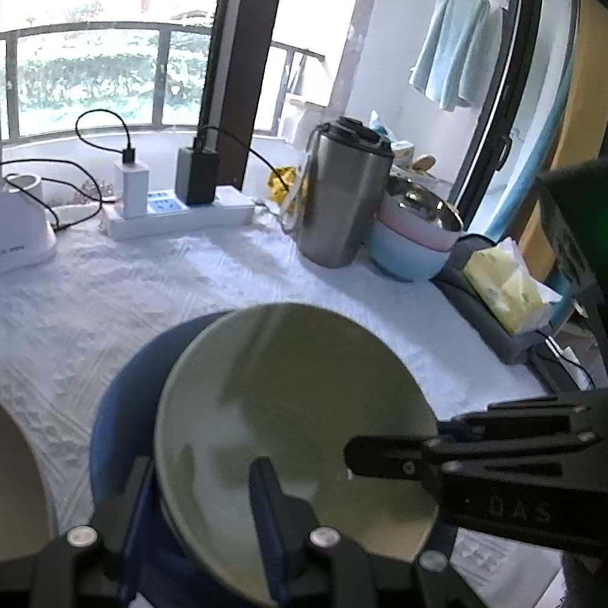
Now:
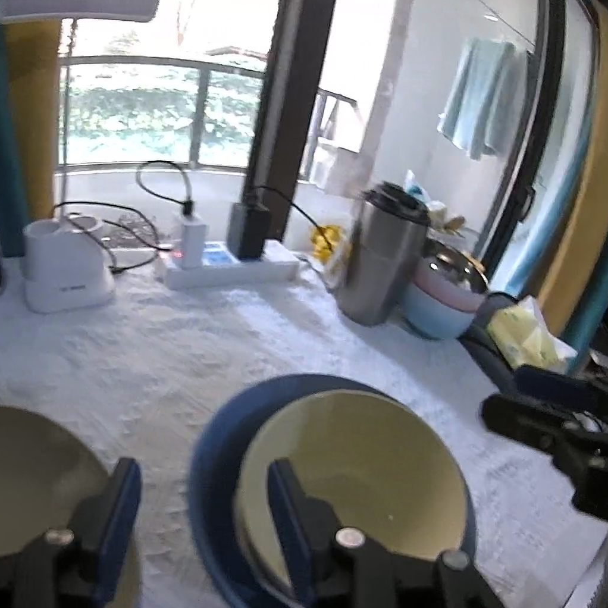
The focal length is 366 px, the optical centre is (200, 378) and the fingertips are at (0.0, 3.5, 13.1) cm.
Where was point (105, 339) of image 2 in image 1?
[43, 297]
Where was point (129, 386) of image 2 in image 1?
[65, 343]
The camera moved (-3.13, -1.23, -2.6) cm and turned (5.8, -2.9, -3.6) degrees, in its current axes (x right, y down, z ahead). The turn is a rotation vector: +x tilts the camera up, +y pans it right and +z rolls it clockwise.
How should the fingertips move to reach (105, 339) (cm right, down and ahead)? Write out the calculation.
Match in image 1: (43, 297)
Lens distortion: too large to triangulate
Depth ≈ 33.8 cm
Right of the camera ≈ -9.0 cm
Down from the camera ≈ -3.6 cm
From the fingertips = (right, down, depth) − fingertips = (-9.0, -3.6, 33.8) − (0.0, 3.5, 13.1) = (-9.0, -7.1, 20.7) cm
If I closed now, would that point be between the fingertips? no
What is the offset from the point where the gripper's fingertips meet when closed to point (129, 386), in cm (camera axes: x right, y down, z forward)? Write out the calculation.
Match in image 1: (65, 343)
Lens distortion: too large to triangulate
Depth ≈ 30.1 cm
Right of the camera ≈ -5.9 cm
Down from the camera ≈ 0.8 cm
From the fingertips = (right, down, depth) − fingertips = (-5.9, 0.8, 30.1) − (0.0, 3.5, 13.1) = (-5.9, -2.7, 17.0) cm
If I closed now, would that point be between the fingertips? no
